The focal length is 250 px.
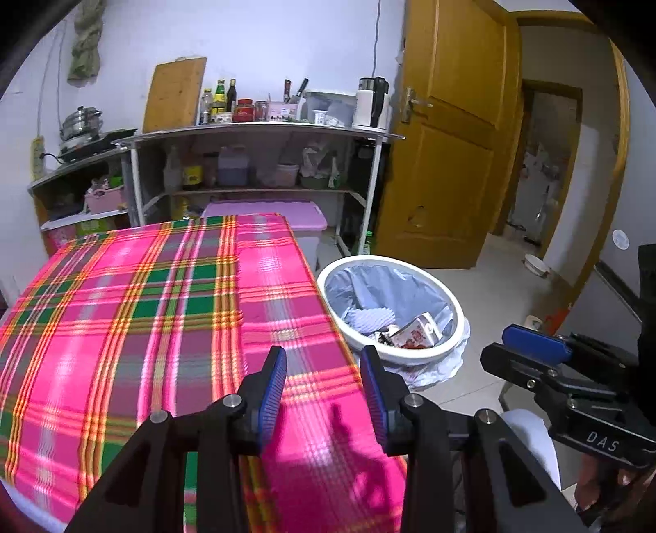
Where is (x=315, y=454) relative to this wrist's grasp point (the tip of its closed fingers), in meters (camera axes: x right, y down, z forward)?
(-0.007, 0.091, 0.028)

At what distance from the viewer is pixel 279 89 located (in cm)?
100.3

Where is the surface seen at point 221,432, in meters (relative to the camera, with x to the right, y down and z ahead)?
(-0.031, 0.043, 0.061)

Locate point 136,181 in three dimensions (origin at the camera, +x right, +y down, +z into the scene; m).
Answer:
(-0.767, -0.426, 0.743)

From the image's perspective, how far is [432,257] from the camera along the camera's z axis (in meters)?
1.416

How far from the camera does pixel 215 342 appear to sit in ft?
0.773

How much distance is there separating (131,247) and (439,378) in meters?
0.583

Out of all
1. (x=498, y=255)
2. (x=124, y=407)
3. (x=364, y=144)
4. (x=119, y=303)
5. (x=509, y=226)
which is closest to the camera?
(x=124, y=407)

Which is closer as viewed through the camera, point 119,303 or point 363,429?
point 363,429

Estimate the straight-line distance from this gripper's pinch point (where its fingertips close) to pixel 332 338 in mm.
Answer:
132

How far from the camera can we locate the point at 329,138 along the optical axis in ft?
3.419

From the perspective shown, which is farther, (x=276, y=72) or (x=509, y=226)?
(x=509, y=226)

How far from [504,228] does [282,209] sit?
2.604 m

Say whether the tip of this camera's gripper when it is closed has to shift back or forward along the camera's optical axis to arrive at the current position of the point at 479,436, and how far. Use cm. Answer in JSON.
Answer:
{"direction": "back", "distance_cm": 7.5}

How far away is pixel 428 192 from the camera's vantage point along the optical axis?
1.178 m

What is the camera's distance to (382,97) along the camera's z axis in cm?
72.3

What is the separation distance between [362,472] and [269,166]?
1.273 m

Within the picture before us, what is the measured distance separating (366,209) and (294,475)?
3.396 feet

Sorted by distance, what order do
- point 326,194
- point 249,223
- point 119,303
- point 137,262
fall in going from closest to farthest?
point 119,303 < point 137,262 < point 249,223 < point 326,194

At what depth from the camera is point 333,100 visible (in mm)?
931

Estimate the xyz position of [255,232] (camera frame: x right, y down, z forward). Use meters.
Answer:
(-0.131, -0.101, 0.451)

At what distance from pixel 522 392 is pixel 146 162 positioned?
1790mm

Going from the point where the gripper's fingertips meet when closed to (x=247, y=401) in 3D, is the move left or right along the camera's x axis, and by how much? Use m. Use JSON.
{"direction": "left", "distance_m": 0.027}

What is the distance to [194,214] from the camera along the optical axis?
3.809 ft

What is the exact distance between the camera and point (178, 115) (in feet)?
2.929

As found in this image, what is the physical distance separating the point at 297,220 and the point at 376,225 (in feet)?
1.475

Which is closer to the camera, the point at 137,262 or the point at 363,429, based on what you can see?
the point at 363,429
